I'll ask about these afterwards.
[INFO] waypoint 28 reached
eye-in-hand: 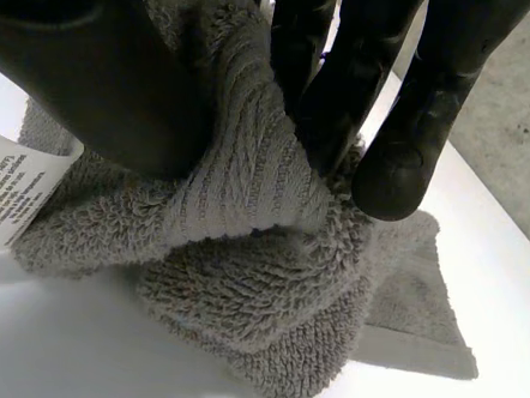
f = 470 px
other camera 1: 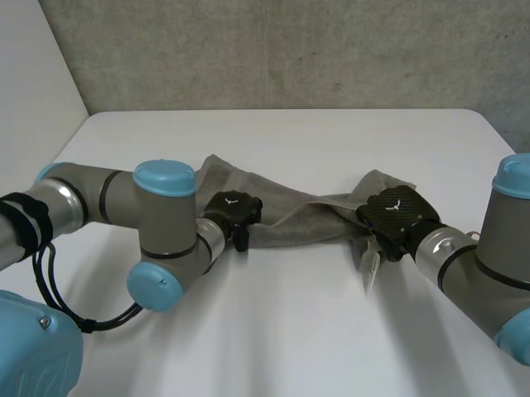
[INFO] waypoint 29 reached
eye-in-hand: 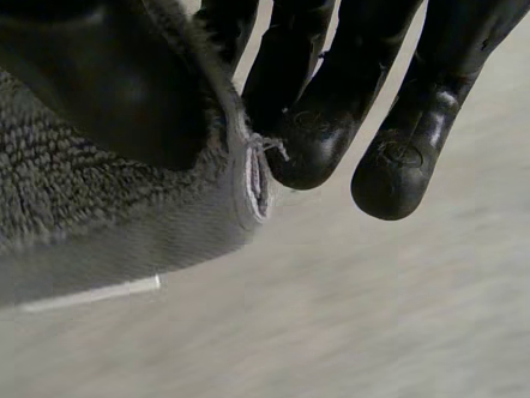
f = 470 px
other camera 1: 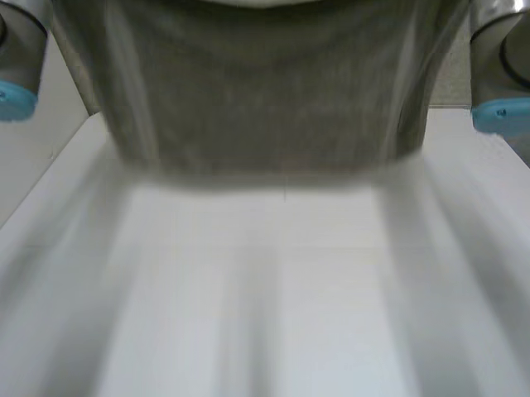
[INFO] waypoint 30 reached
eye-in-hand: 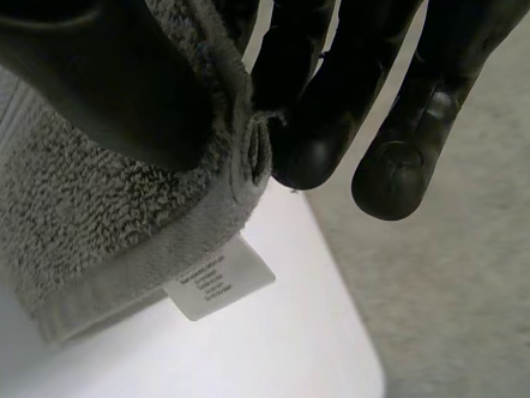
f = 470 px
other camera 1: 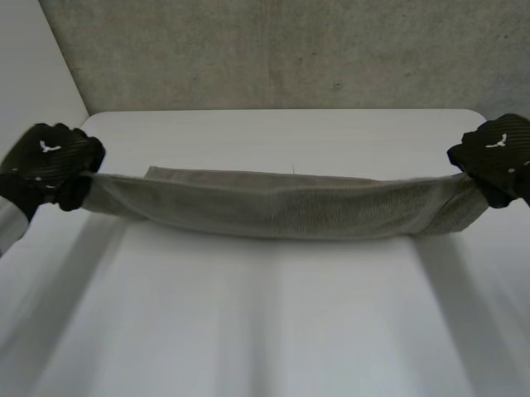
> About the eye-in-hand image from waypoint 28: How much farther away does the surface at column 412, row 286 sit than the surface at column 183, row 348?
4.5 in
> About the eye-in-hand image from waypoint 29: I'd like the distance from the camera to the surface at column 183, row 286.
20.5 in
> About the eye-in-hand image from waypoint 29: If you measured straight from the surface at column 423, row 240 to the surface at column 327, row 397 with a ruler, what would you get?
9.0 in
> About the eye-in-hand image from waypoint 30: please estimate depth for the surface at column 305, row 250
26.3 in
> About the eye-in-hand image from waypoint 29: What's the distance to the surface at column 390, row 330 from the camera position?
23.4 in
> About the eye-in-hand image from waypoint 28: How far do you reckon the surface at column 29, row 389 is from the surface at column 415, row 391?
8.1 in
